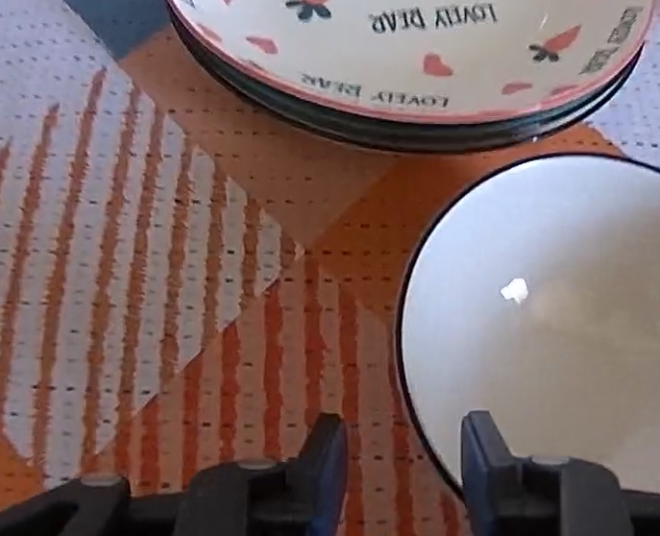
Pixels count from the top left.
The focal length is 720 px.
camera to pixel [561, 13] distance pls -> 27.5 cm
distance camera pixel [496, 36] -> 27.0 cm
What distance separates pixel [602, 260] from pixel [227, 108]? -> 15.8 cm
farther from camera: pixel [242, 528] or pixel [602, 260]? -> pixel [602, 260]
Straight-line distance, pixel [561, 13] to pixel [242, 528]? -> 26.0 cm
Find the distance between pixel [245, 534] and the camera. -> 8.1 cm
